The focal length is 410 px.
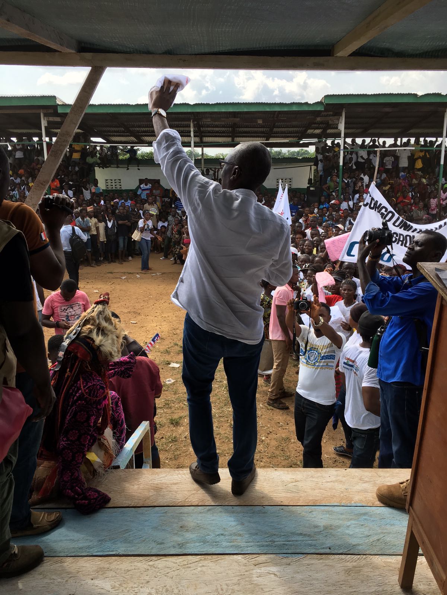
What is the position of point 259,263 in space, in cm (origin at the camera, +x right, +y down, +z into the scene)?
(16, -15, 186)

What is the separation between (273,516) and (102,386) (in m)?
1.03

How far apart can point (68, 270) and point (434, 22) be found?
8.70m

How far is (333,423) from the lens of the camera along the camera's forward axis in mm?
4605

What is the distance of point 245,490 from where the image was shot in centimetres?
207

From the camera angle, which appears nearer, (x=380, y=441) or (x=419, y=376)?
(x=419, y=376)

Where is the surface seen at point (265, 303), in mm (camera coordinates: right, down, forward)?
(577, 85, 5742)

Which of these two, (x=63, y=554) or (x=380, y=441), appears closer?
(x=63, y=554)

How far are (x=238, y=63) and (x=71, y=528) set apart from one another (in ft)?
9.30

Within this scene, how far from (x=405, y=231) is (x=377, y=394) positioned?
115 inches

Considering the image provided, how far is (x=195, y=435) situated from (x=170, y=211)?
16.0 meters

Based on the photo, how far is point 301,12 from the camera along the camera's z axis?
7.27 ft

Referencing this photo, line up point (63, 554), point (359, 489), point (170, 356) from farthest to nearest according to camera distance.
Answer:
1. point (170, 356)
2. point (359, 489)
3. point (63, 554)

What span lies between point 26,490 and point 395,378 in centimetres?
204

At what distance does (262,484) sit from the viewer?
7.04ft

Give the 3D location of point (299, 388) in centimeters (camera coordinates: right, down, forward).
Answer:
(68, 81, 366)

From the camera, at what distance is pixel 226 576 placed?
1.58 m

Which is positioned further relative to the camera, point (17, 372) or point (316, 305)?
point (316, 305)

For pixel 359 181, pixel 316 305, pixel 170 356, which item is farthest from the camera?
pixel 359 181

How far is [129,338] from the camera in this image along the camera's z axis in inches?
156

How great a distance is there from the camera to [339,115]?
586 inches

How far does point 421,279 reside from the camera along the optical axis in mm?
2521

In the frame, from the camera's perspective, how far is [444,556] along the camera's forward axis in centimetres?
122
